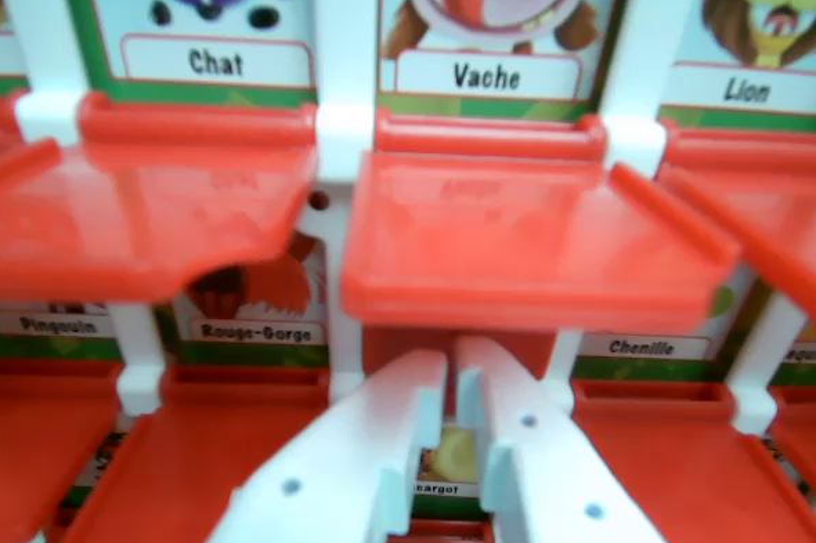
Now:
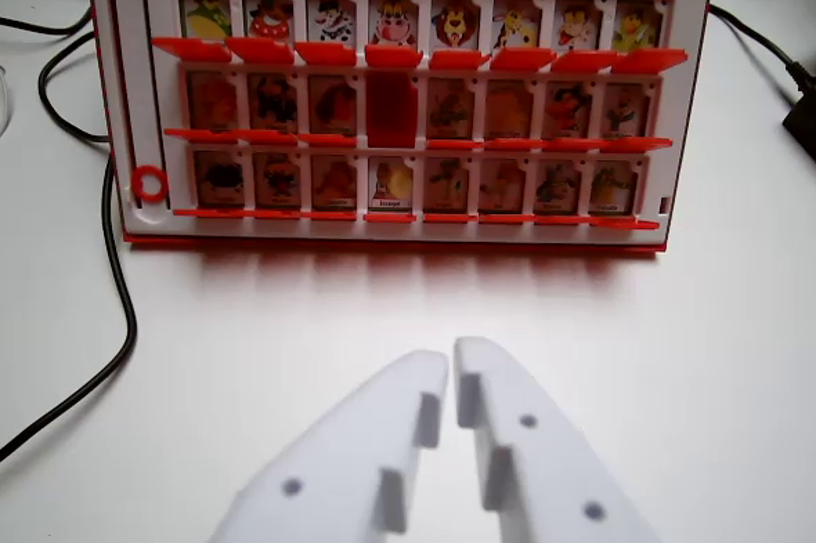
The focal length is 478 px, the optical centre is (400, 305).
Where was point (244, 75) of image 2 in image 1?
out of view
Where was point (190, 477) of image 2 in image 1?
out of view
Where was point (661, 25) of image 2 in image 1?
out of view
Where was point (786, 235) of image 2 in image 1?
out of view
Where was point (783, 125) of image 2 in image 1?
out of view
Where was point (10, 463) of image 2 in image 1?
out of view
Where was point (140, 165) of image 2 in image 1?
out of view
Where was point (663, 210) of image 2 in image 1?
out of view
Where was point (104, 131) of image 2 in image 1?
out of view
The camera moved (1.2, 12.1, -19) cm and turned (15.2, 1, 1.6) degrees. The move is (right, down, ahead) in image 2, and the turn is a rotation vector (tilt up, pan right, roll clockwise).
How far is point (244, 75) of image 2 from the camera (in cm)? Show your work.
Match in image 1: out of view, so can't triangulate
Estimated depth ~ 24.7 cm
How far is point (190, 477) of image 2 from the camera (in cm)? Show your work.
Match in image 1: out of view, so can't triangulate
Estimated depth ~ 21.4 cm
